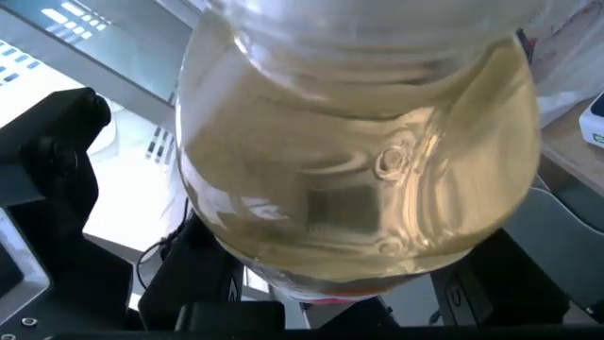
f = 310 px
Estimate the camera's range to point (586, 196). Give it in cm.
101.1 centimetres

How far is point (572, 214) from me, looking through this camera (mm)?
1016 millimetres

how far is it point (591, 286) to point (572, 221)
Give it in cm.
21.2 centimetres

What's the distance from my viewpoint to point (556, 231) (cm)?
102.4 centimetres

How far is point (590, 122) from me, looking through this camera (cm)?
39.2 centimetres

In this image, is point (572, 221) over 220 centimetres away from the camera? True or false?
False

